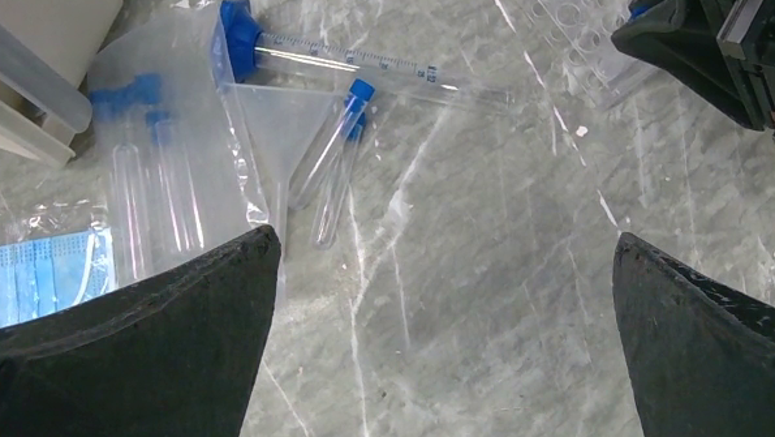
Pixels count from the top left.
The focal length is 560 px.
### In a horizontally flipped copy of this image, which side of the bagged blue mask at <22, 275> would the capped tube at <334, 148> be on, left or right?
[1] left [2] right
[1]

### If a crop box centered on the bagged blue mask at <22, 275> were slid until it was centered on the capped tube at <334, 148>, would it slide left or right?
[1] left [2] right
[2]

